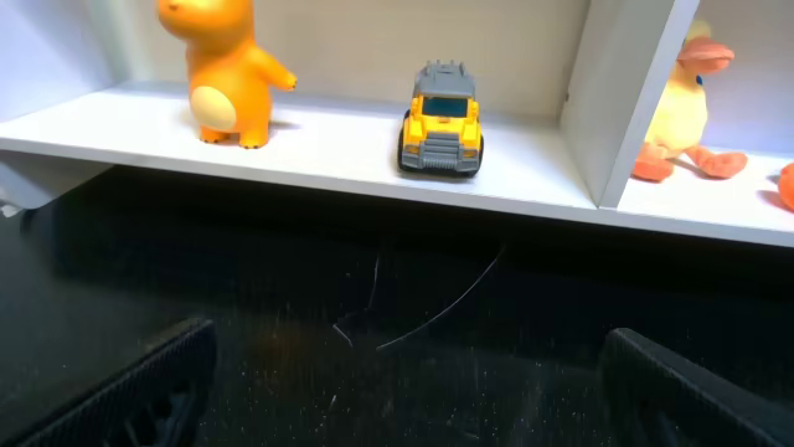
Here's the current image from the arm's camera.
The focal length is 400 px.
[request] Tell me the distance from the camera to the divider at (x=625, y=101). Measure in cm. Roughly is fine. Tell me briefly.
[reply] Roughly 26 cm from the viewpoint.
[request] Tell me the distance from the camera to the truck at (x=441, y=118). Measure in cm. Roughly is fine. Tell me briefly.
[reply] Roughly 29 cm from the viewpoint.
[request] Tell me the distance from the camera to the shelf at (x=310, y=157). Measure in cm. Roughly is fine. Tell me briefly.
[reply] Roughly 34 cm from the viewpoint.
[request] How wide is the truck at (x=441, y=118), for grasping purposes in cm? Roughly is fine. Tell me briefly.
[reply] 5 cm or so.
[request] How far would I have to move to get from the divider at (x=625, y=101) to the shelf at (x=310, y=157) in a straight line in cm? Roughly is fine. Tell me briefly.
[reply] Approximately 23 cm.
